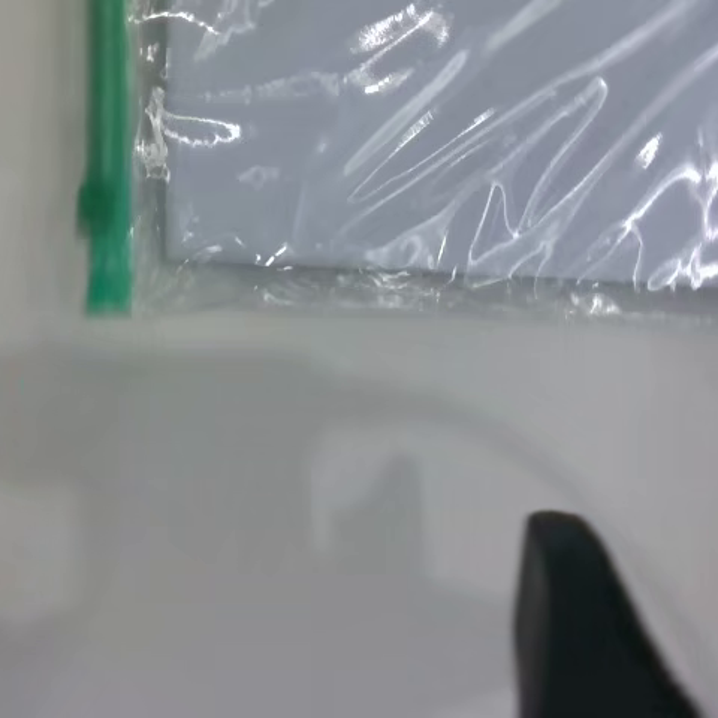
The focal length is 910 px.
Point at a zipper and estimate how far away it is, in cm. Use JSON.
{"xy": [105, 135], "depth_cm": 23.0}
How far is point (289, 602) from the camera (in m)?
0.244
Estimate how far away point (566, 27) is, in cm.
25.3
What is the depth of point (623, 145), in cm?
26.0
